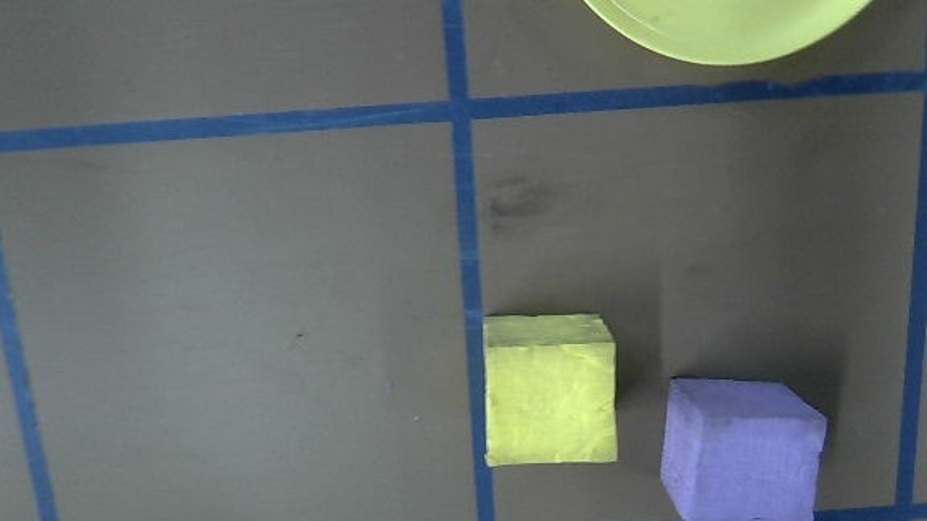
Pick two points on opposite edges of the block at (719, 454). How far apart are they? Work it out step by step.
True size: about 8.0 cm
Opposite edges: (664, 451), (818, 460)
Size in the image = sqrt((818 - 664)^2 + (460 - 451)^2) = 154 px
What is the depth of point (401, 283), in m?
0.386
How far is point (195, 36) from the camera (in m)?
0.355
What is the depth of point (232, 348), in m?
0.393
